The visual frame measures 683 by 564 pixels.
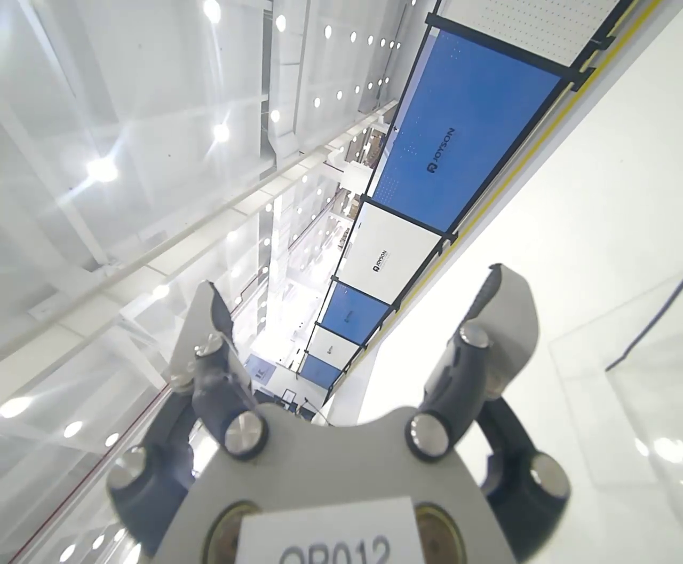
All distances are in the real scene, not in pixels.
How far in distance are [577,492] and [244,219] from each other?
8296 millimetres

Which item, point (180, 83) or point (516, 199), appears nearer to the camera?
point (516, 199)

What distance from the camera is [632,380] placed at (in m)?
0.168

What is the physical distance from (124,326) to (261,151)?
21.070 ft

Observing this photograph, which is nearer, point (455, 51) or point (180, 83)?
point (455, 51)

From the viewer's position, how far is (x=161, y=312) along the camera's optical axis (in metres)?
5.655

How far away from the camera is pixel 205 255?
23.199 ft

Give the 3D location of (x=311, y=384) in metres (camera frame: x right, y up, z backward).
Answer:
(-0.812, -2.777, -5.716)

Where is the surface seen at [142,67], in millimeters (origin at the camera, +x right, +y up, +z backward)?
(-3908, 3828, -4513)

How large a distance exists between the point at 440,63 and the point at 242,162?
738.4 centimetres

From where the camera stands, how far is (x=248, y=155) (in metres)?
7.753

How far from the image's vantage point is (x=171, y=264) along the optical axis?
603.4 cm

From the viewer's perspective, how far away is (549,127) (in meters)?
1.693

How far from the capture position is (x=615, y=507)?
14.5 cm

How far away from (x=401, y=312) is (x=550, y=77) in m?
2.627

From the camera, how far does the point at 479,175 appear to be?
2.212m

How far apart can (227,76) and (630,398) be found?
8.422 meters

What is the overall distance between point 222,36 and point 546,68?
23.351ft

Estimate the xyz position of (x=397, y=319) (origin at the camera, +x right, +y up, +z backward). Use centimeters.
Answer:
(72.3, -69.3, -333.0)

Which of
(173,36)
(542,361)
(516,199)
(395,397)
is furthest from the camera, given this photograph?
(173,36)

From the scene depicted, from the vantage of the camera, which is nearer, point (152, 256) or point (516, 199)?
point (516, 199)

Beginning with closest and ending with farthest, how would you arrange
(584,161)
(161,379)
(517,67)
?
(584,161)
(517,67)
(161,379)

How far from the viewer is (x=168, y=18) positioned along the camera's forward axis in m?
4.545
